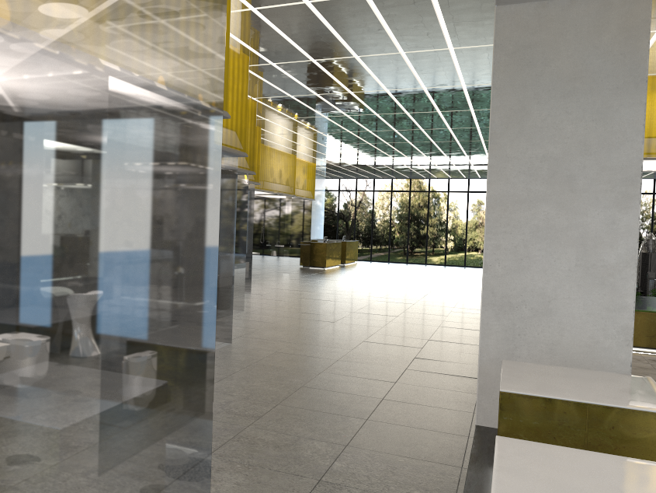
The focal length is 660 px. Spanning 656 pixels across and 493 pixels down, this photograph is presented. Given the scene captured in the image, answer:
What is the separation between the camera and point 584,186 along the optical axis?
9059 millimetres

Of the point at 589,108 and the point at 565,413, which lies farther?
the point at 589,108

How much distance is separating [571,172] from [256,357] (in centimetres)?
616

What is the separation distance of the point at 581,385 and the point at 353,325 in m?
10.9

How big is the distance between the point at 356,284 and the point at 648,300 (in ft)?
45.2

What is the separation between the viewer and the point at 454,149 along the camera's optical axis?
30.6m

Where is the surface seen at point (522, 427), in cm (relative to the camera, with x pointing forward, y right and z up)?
(628, 158, -154)

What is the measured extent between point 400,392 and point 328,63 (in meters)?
7.10

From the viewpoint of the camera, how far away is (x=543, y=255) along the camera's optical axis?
9.18 metres

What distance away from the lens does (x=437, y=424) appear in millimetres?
9244

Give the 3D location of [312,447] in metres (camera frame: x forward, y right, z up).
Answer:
(7.73, -0.20, -2.27)

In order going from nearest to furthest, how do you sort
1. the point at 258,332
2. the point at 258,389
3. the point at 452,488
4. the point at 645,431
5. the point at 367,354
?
the point at 645,431
the point at 452,488
the point at 258,389
the point at 367,354
the point at 258,332

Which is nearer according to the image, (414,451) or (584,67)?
(414,451)

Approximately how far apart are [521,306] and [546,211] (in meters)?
1.23

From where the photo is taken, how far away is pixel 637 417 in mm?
6093

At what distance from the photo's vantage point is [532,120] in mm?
9168

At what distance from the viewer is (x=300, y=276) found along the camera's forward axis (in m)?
32.6

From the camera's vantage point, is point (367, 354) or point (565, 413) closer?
point (565, 413)

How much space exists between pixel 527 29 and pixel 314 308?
495 inches

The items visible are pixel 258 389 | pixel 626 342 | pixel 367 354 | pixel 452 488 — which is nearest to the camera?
pixel 452 488

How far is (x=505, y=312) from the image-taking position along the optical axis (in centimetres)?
929

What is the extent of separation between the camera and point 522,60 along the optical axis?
362 inches

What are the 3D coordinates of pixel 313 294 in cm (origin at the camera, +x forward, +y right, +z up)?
(2460, -58, -172)
